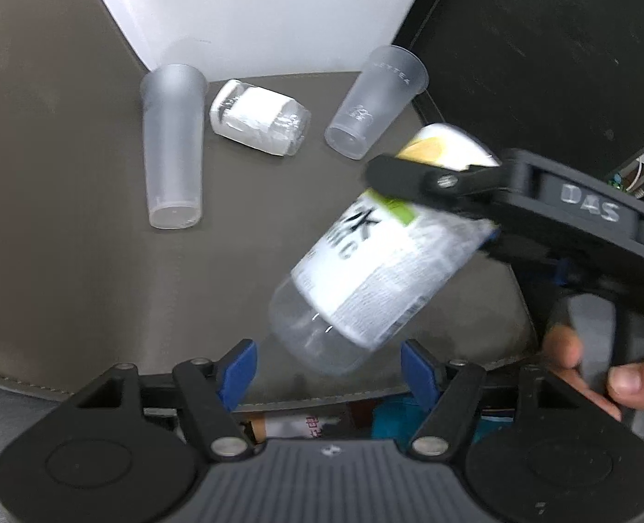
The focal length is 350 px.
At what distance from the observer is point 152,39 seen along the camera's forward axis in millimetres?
353

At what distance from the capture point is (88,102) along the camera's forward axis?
244mm

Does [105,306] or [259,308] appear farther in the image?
[259,308]

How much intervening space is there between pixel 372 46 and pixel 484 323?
39.6cm

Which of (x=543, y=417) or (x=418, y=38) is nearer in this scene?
(x=543, y=417)

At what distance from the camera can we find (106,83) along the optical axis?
0.27 meters

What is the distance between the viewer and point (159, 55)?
14.98 inches

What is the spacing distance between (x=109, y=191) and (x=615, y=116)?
18.35 inches

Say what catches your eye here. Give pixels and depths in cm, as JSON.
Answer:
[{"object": "white label", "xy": [260, 118], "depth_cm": 33.1}, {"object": "tall frosted cup", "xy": [175, 146], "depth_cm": 31.0}, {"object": "white box", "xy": [260, 12], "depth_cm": 35.1}, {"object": "bench", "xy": [57, 279], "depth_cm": 19.4}]

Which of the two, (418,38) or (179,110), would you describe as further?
(418,38)

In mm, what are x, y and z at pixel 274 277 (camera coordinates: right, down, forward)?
(-43, 15, 314)

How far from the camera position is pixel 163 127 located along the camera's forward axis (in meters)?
0.31

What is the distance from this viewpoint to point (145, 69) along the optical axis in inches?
13.97

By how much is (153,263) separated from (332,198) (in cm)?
18.9

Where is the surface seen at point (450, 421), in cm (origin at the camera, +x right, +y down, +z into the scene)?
(2.8, 3.5, 6.7)

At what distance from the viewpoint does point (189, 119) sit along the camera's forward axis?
0.33m

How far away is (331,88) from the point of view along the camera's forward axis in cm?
42.1
